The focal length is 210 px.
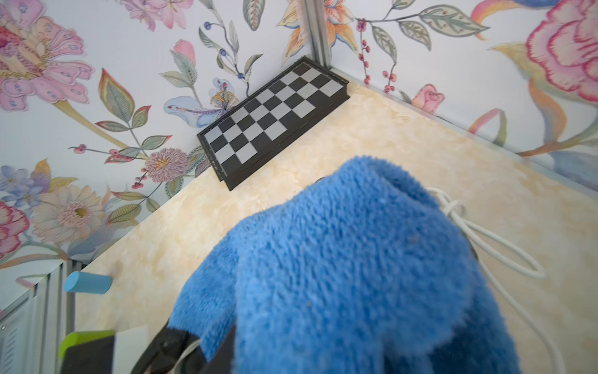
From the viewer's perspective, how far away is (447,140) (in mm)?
348

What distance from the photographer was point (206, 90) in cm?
44.0

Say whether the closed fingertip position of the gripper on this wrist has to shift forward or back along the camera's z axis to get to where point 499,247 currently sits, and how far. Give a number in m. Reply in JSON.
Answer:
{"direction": "forward", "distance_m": 0.165}

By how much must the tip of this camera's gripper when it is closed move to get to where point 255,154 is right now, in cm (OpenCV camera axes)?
(-7.1, -9.6, 30.5)

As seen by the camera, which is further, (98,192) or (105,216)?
(105,216)

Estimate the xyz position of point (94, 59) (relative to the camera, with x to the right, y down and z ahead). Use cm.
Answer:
(-30.2, -17.1, 31.8)

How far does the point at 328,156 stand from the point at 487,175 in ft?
0.786

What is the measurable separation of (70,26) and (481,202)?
613mm

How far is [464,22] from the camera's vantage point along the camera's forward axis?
0.908 ft

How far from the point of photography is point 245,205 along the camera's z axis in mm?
396

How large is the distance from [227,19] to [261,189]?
30.2 cm

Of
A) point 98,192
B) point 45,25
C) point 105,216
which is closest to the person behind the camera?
point 45,25

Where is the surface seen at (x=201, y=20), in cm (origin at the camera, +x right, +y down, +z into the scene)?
(-16.1, -26.1, 36.8)

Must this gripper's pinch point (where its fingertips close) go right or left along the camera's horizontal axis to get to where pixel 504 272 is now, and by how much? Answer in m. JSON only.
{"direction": "right", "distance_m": 0.251}

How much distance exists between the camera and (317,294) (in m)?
0.059

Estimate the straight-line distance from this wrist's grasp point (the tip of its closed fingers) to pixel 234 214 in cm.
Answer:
31.6

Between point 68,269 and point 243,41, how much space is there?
0.581 metres

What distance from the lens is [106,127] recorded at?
37.3cm

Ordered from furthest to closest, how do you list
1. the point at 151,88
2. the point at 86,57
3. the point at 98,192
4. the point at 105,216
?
the point at 105,216, the point at 98,192, the point at 151,88, the point at 86,57

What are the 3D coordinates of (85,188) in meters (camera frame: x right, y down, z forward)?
(-0.400, 0.018, 0.404)

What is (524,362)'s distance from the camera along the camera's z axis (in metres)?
0.209

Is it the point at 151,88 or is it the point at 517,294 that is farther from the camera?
the point at 151,88

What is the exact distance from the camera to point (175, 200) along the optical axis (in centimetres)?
45.2

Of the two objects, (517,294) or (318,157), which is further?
(318,157)

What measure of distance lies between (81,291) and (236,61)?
1.586 feet

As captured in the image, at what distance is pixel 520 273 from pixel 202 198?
1.622 feet

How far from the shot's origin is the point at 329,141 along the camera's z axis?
41.4 centimetres
